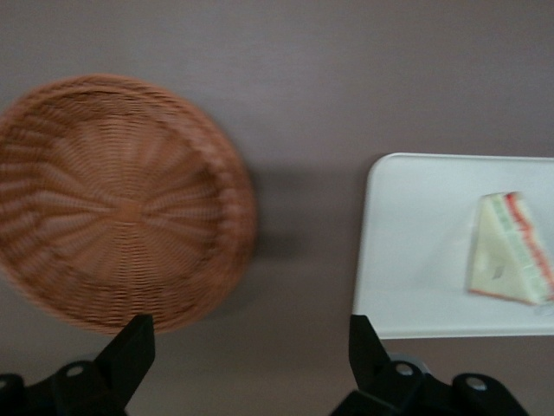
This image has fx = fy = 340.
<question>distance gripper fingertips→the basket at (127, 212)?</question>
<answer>~0.296 m</answer>
